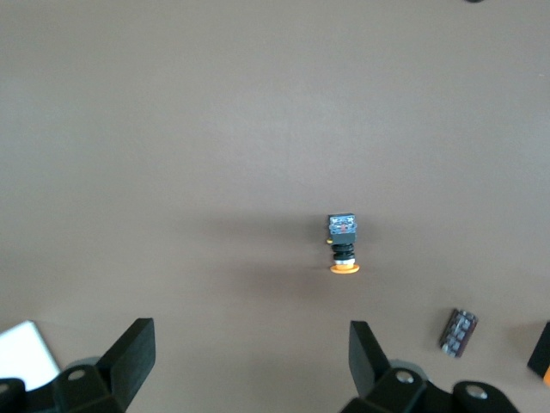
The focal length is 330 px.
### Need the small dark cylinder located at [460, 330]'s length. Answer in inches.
2.6 in

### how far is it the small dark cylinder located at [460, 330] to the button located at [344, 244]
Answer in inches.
7.9 in

